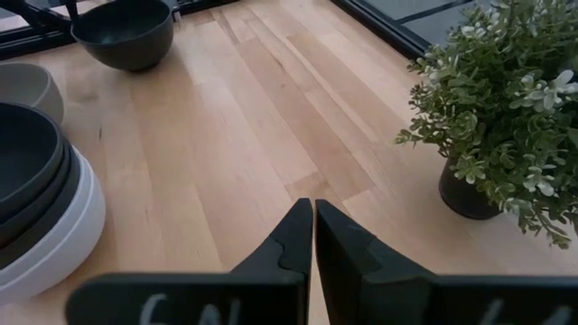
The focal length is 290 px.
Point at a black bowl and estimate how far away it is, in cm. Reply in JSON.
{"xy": [123, 31], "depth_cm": 51.2}
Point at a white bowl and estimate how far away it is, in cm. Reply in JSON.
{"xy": [52, 258], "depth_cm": 23.3}
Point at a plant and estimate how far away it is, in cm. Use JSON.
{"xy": [494, 102], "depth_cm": 19.2}
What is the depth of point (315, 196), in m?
0.33
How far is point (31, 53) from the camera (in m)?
0.54
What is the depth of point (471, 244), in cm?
28.9
